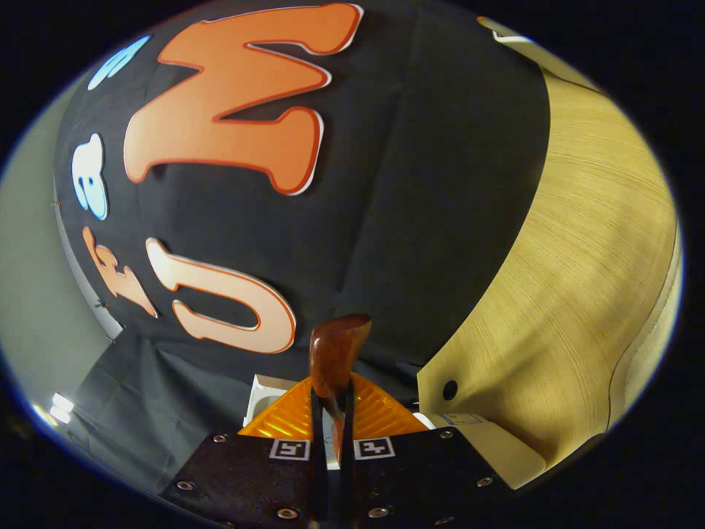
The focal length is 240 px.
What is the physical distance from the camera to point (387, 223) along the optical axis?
0.313 meters

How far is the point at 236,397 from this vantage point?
672 millimetres

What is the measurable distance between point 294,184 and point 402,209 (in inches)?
5.61

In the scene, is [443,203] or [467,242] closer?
[443,203]

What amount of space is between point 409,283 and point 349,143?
25.7 centimetres

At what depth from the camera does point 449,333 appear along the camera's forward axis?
0.488 metres

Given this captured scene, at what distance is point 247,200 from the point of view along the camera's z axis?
27.2 centimetres

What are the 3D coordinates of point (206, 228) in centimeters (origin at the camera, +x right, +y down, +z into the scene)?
(-20.7, -6.1, 28.8)

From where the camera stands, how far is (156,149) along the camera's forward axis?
0.203m

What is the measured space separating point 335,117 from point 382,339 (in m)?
0.443

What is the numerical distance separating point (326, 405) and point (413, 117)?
12.80 inches

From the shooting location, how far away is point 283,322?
1.326 ft

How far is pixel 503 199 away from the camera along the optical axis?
1.001 feet

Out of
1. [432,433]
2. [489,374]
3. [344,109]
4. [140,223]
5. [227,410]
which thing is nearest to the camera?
[432,433]

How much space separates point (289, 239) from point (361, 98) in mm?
230

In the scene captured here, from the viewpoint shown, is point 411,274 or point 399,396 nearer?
point 411,274

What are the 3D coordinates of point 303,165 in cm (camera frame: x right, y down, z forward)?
(-5.5, -13.3, 25.1)

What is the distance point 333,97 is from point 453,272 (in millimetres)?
350

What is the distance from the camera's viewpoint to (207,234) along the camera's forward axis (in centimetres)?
29.4

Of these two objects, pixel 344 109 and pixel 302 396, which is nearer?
pixel 302 396

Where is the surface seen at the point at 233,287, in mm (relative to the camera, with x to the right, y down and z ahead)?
(-194, 43, 351)

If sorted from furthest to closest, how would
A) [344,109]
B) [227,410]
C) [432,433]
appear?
[227,410] → [344,109] → [432,433]

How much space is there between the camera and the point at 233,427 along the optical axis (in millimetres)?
553
